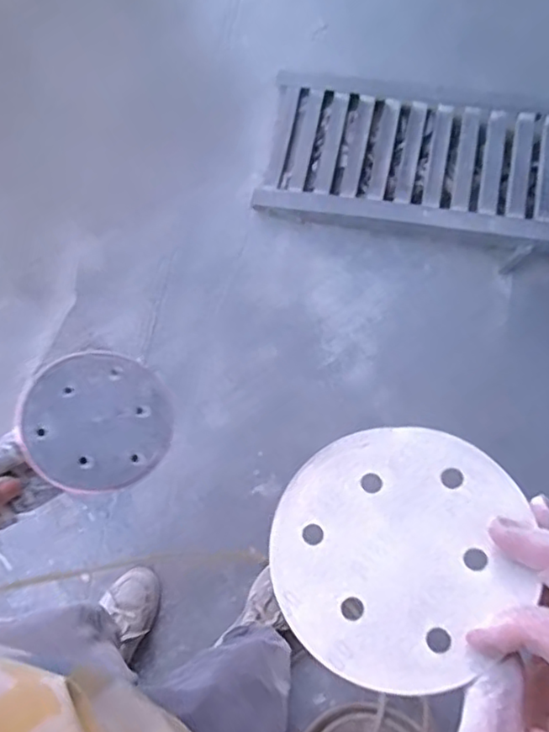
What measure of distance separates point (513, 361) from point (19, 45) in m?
1.371

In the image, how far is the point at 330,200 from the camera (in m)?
1.396

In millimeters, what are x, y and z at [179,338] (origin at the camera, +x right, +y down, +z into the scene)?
(-214, -60, 1402)

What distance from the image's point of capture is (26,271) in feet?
4.730

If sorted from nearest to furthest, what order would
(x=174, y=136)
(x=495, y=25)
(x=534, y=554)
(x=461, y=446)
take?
(x=534, y=554), (x=461, y=446), (x=495, y=25), (x=174, y=136)

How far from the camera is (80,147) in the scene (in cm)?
151.0

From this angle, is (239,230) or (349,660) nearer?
(349,660)

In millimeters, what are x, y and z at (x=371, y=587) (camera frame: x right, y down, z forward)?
(43, 100, 279)

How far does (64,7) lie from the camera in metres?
1.524

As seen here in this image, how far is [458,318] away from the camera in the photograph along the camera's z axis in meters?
1.379

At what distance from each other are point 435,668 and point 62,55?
164.6cm

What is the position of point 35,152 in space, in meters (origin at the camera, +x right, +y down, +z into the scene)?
(-0.570, -0.506, 1.496)

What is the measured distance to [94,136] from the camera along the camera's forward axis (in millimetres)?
1517

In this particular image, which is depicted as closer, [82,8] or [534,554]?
[534,554]

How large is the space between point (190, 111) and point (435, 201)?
616mm

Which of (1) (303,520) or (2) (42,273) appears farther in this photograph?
(2) (42,273)

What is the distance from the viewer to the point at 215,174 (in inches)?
58.02

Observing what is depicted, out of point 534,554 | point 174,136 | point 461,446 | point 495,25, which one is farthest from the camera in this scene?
point 174,136

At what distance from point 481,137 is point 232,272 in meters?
0.603

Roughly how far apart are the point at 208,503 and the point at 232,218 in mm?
645

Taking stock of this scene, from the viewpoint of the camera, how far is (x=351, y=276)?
140.0 centimetres

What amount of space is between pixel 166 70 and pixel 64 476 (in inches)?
51.61

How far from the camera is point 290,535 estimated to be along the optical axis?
297 millimetres
